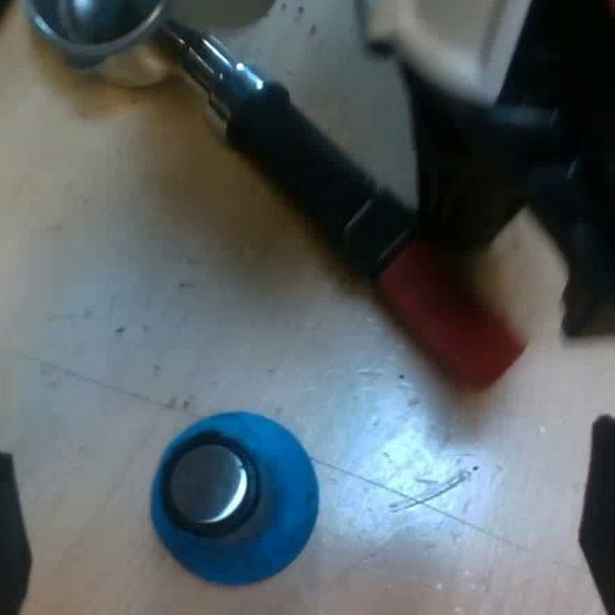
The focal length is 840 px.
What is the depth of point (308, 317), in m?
0.271
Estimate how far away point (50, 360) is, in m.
0.268
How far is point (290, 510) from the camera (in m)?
0.247
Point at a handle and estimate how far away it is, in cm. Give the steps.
Position in the image: (364, 220)
Endpoints: (241, 102), (396, 251)
Size in pixels = sqrt((396 - 241)^2 + (251 - 102)^2) = 215 px
True size ≈ 7.1 cm
Distance = focal length * true size / size in pixels = 840 * 7.1 / 215 = 27.7 cm
